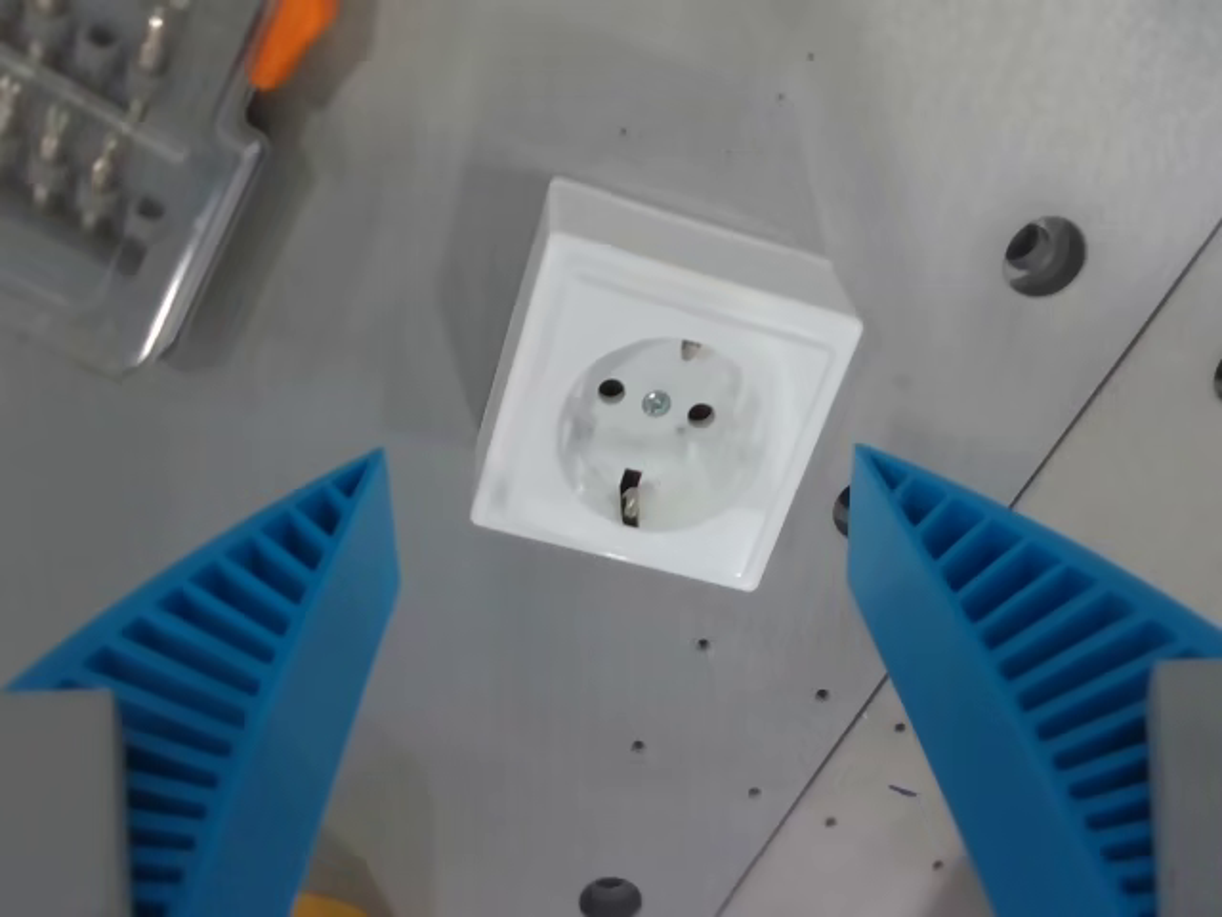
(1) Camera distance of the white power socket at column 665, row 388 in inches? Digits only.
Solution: 9.2
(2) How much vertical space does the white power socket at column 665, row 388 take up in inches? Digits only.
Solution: 2.0
